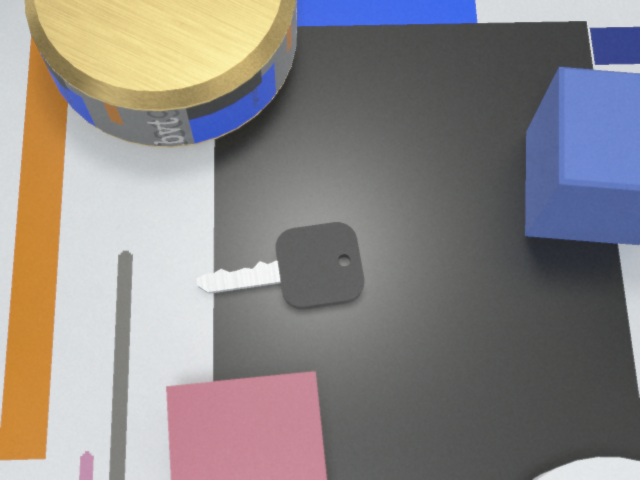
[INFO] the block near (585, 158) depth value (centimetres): 26.6
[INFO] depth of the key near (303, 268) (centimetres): 29.9
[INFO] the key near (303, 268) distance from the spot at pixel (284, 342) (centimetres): 2.4
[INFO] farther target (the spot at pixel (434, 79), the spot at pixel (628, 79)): spot at pixel (434, 79)
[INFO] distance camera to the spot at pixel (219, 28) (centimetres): 29.0
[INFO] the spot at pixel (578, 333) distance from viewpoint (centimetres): 29.7
